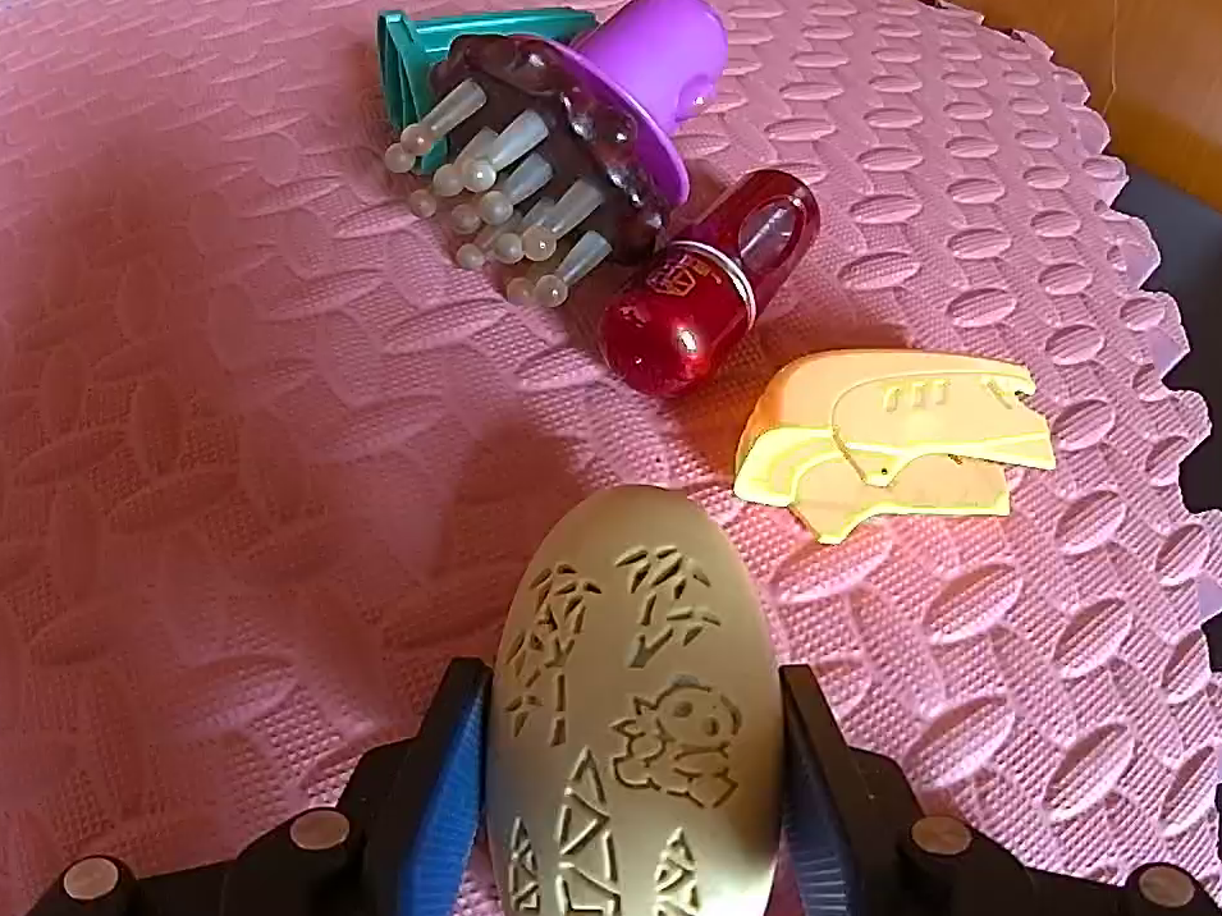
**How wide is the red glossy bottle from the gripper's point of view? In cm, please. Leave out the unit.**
2.3

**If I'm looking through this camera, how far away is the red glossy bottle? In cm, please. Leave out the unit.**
15.1

